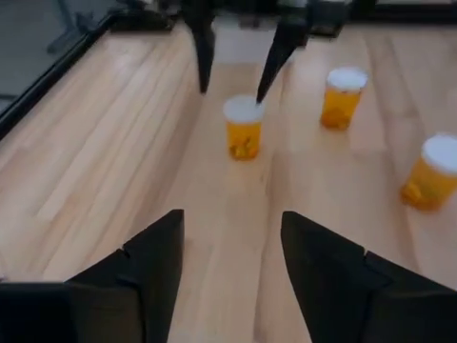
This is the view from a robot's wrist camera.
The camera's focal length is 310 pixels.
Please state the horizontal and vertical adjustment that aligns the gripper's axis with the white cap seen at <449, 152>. Right by 20.8 cm, down by 2.1 cm
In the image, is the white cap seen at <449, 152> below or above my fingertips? Above
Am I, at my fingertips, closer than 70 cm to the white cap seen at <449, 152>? Yep
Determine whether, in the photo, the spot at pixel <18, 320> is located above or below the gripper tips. Below
